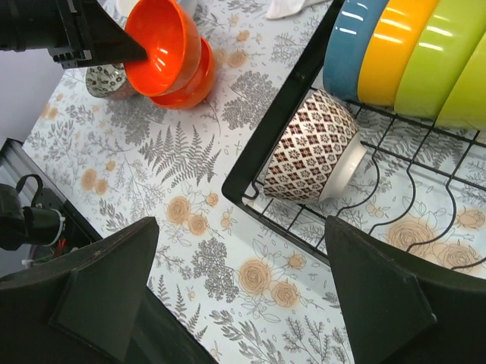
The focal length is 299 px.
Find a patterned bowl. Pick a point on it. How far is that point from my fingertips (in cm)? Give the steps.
Where the fingertips would meet: pixel (240, 223), depth ≈ 14.9 cm
Patterned bowl: pixel (311, 148), depth ≈ 23.8 cm
Forward = object depth - fingertip depth = 23.8 - 14.9 = 8.9 cm
Right of the fingertips ≈ 5.6 cm
Down from the fingertips ≈ -4.9 cm
Total distance = √(forward² + right² + down²) = √(8.9² + 5.6² + (-4.9)²) = 11.6 cm
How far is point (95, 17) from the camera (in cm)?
32.2
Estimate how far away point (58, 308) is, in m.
0.070
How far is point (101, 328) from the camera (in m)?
0.091
